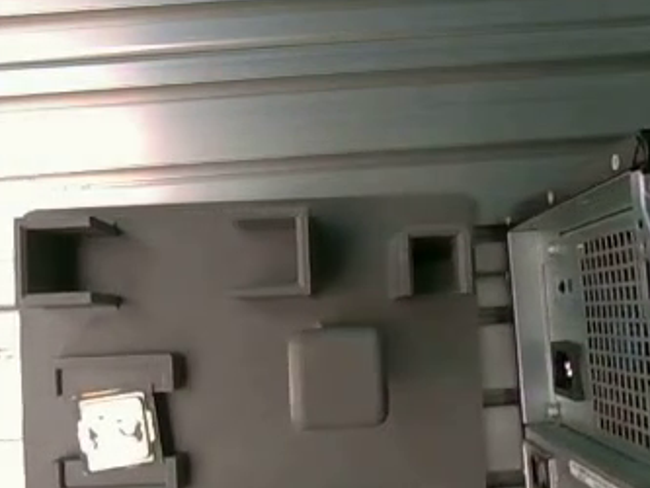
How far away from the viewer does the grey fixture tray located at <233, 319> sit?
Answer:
roughly 0.368m
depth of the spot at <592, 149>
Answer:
roughly 0.380m
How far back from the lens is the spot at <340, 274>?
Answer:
roughly 0.369m
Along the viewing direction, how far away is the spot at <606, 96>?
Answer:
roughly 0.382m
